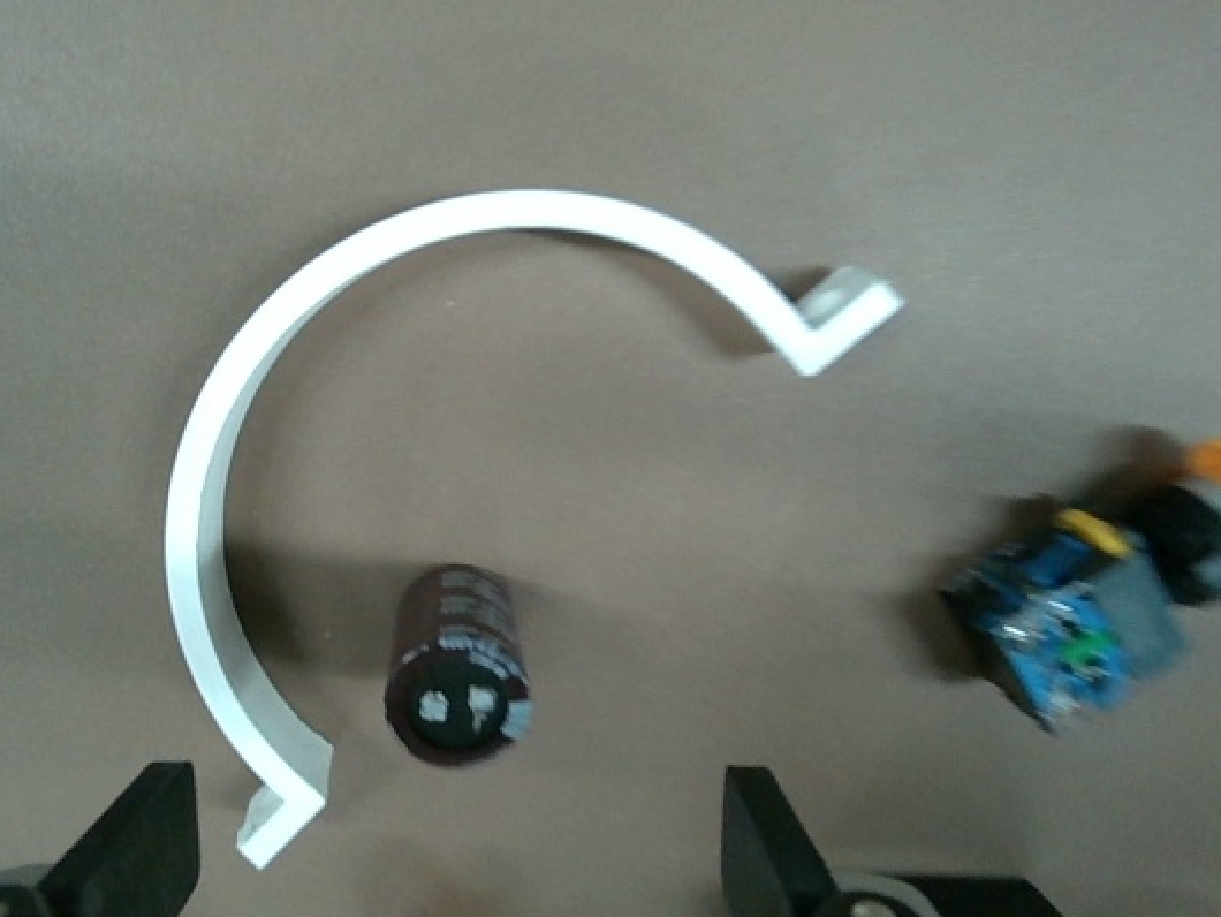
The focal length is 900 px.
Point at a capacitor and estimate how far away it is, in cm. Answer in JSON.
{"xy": [459, 703], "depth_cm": 17.9}
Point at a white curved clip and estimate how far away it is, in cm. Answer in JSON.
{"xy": [848, 305], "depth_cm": 18.6}
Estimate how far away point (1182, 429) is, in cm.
22.7
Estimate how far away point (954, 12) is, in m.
0.199
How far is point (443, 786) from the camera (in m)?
0.236
